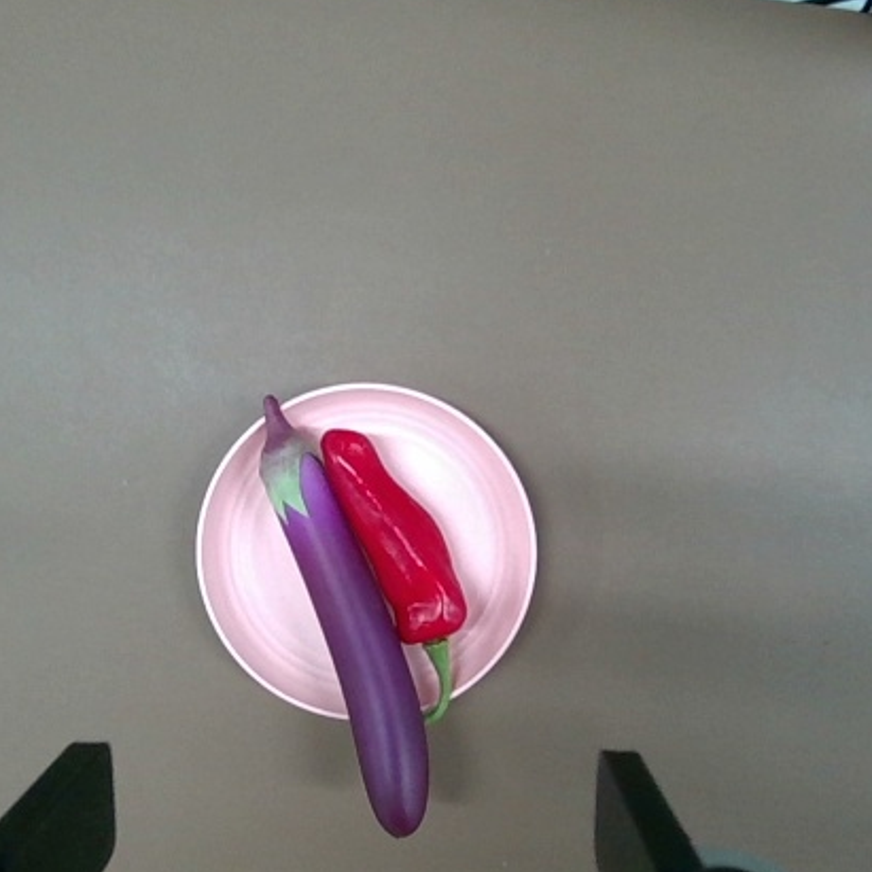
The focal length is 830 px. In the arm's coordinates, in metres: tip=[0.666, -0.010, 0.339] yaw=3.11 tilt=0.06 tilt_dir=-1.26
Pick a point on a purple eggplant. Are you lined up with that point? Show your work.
Purple eggplant: pixel (370, 667)
Spot straight below the gripper: (401, 580)
Gap right in the picture ~ -0.018 m
Gap up in the picture ~ -0.046 m
Picture right, in the arm's axes = (cos(yaw), sin(yaw)) = (cos(3.11), sin(3.11)) = (-1.000, 0.032)
Picture up, in the arm's axes = (-sin(yaw), cos(yaw)) = (-0.032, -1.000)
Move = gap right * picture right + gap up * picture up = -0.018 * (-1.000, 0.032) + (-0.046) * (-0.032, -1.000) = (0.019, 0.045) m
New position = tip + move = (0.666, -0.010) + (0.019, 0.045) = (0.685, 0.035) m
Distance to move = sqrt(0.019**2 + 0.045**2) = 0.049 m
Lined up (within 0.02 m)? 0.049 >= 0.02, so no
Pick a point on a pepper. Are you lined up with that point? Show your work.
Pepper: pixel (404, 542)
Spot straight below the gripper: (401, 580)
Gap right in the picture ~ 0.002 m
Gap up in the picture ~ 0.021 m
Picture right, in the arm's axes = (cos(yaw), sin(yaw)) = (cos(3.11), sin(3.11)) = (-1.000, 0.032)
Picture up, in the arm's axes = (-sin(yaw), cos(yaw)) = (-0.032, -1.000)
Move = gap right * picture right + gap up * picture up = 0.002 * (-1.000, 0.032) + 0.021 * (-0.032, -1.000) = (-0.003, -0.021) m
New position = tip + move = (0.666, -0.010) + (-0.003, -0.021) = (0.663, -0.031) m
Distance to move = sqrt((-0.003)**2 + (-0.021)**2) = 0.021 m
Lined up (within 0.02 m)? 0.021 >= 0.02, so no
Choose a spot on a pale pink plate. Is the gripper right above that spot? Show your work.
Pale pink plate: pixel (436, 450)
Spot straight below the gripper: (401, 580)
Gap right in the picture ~ 0.022 m
Gap up in the picture ~ 0.072 m
Picture right, in the arm's axes = (cos(yaw), sin(yaw)) = (cos(3.11), sin(3.11)) = (-1.000, 0.032)
Picture up, in the arm's axes = (-sin(yaw), cos(yaw)) = (-0.032, -1.000)
Move = gap right * picture right + gap up * picture up = 0.022 * (-1.000, 0.032) + 0.072 * (-0.032, -1.000) = (-0.024, -0.071) m
New position = tip + move = (0.666, -0.010) + (-0.024, -0.071) = (0.642, -0.081) m
Distance to move = sqrt((-0.024)**2 + (-0.071)**2) = 0.075 m
Lined up (within 0.02 m)? 0.075 >= 0.02, so no
